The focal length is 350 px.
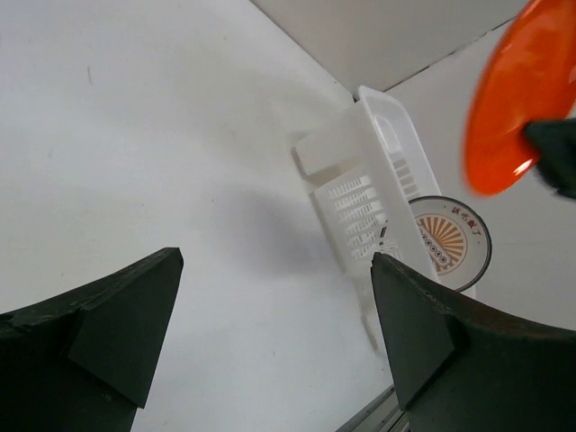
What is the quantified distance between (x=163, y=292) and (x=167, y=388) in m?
0.181

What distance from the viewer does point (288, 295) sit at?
0.439 meters

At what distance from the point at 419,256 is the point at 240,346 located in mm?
272

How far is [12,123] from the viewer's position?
243mm

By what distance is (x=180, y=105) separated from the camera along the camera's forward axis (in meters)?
0.391

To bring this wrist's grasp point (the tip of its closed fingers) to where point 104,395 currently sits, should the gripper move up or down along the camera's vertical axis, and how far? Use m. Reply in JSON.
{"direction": "down", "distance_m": 0.029}

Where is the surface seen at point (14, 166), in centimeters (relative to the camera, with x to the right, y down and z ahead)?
(-18.4, -3.6, 23.5)

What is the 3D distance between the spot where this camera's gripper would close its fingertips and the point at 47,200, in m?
0.191

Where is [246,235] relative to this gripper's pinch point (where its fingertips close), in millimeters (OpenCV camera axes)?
(-42, 2, 260)

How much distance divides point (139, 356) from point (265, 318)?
28.8 cm

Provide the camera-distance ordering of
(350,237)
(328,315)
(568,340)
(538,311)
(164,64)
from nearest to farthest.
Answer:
1. (568,340)
2. (164,64)
3. (328,315)
4. (350,237)
5. (538,311)

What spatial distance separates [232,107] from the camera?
0.474 meters

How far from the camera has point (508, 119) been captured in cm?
24.4

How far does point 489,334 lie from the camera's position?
63mm

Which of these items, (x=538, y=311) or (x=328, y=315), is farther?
(x=538, y=311)

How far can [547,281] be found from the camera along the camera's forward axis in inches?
28.43

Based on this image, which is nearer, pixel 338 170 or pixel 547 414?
pixel 547 414

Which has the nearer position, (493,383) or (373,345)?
(493,383)

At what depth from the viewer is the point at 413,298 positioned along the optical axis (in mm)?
99

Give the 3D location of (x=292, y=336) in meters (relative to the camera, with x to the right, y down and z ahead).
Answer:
(0.005, 0.138, 0.418)

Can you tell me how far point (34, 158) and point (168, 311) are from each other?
0.618ft

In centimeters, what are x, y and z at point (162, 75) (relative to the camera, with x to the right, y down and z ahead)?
(-13.7, -15.7, 38.3)

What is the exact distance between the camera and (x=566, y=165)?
27.5 centimetres

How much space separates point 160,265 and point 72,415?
0.057 metres

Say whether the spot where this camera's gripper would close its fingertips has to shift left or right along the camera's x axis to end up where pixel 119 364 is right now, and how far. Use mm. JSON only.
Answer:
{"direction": "left", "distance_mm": 42}

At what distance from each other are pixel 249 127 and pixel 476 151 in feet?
1.104

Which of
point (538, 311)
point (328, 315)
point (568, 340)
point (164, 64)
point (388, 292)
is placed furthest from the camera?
point (538, 311)
